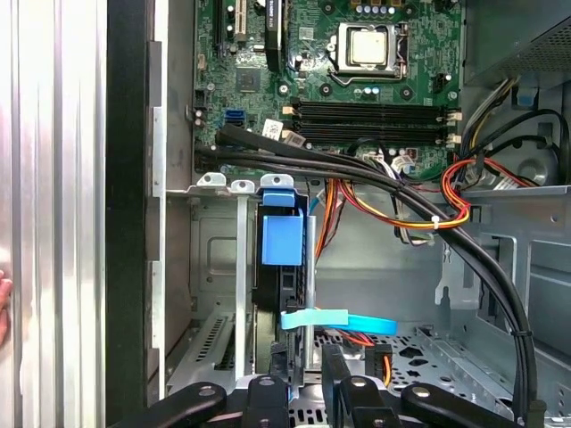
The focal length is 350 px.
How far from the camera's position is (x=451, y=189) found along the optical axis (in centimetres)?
31.4

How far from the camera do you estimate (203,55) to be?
0.32m

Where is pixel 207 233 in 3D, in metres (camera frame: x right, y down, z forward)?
(-0.075, 0.014, 0.338)

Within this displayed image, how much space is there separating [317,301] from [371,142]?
16.0 centimetres

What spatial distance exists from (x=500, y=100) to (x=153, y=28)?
29.3 cm

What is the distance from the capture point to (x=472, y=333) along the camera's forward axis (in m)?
0.30

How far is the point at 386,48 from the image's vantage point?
32.0 centimetres

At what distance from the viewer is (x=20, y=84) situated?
33.3 centimetres

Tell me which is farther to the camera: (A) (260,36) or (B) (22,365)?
(B) (22,365)

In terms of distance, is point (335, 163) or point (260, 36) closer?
point (335, 163)

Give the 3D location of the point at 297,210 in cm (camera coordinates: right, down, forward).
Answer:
(0.6, -0.4, 19.8)

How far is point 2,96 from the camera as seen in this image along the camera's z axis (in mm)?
333

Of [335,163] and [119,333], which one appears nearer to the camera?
[119,333]

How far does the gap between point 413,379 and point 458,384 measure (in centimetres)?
3.0

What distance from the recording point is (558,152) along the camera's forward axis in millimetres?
334

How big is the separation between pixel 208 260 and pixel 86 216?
0.13 meters

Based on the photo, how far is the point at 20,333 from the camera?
0.34 m
